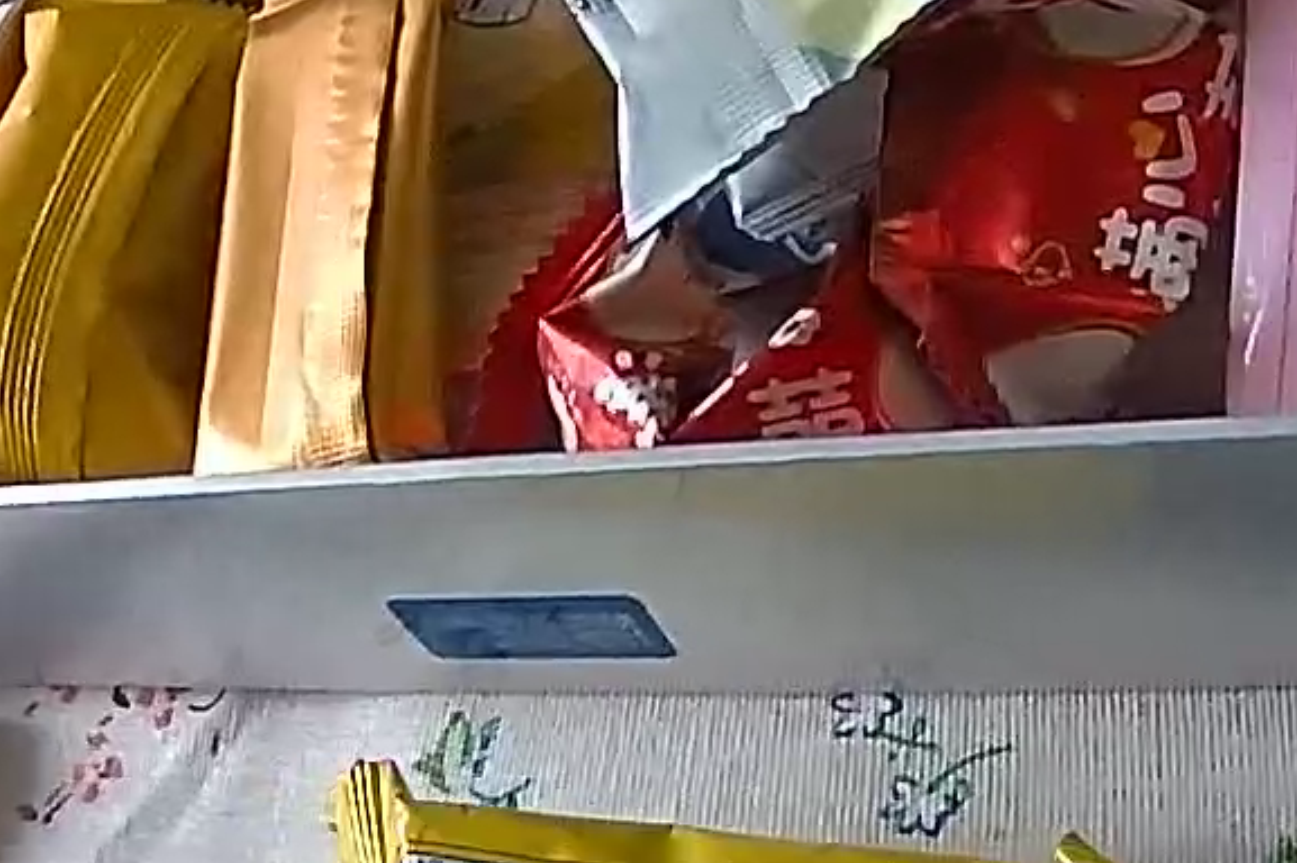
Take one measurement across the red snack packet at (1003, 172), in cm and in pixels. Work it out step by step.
Actual size ~ 3.8 cm
Edge pixels: (882, 161), (1229, 194)
Size in pixels = sqrt((1229 - 882)**2 + (194 - 161)**2) = 349 px
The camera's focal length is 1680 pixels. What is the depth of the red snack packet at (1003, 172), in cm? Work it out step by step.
Depth = focal length * actual size / size in pixels = 1680 * 3.8 / 349 = 18.3 cm
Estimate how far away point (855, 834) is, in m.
0.18
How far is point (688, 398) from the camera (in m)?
0.18
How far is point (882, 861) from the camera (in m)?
0.13
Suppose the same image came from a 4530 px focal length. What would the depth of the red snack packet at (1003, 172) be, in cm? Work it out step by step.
Depth = focal length * actual size / size in pixels = 4530 * 3.8 / 349 = 49.3 cm
